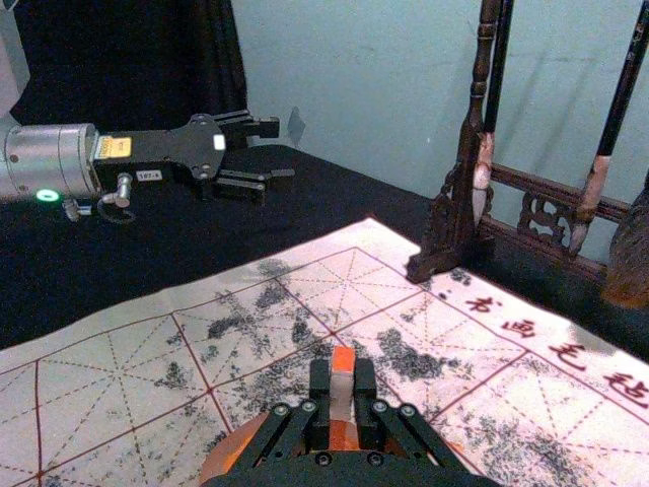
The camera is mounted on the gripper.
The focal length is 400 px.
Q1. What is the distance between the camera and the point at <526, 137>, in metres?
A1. Roughly 0.410m.

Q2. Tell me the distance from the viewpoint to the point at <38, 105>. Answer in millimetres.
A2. Looks like 728mm.

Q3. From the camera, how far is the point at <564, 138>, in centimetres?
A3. Depth: 38.0cm.

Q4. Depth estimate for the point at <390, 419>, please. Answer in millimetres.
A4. 128mm.

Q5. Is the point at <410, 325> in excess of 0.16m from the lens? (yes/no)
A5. yes

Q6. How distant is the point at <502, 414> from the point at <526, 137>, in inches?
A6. Estimated: 11.5in.

